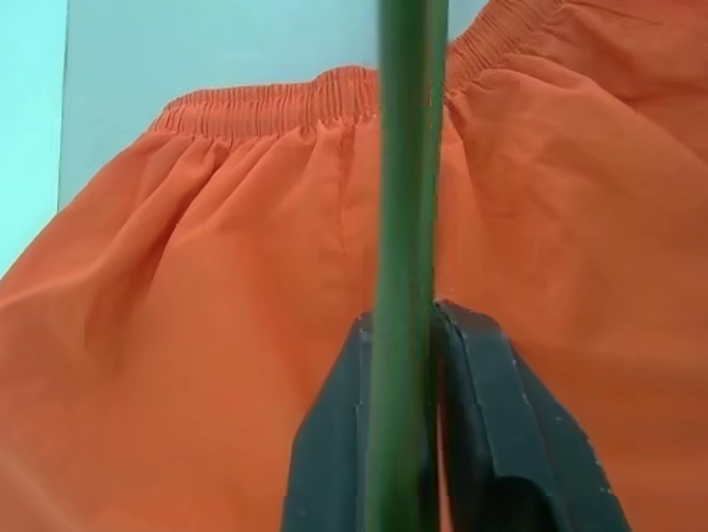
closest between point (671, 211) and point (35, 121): Point (671, 211)
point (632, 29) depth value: 23cm
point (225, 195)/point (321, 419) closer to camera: Point (321, 419)
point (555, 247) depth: 21cm
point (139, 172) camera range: 27cm
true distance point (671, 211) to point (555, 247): 4cm
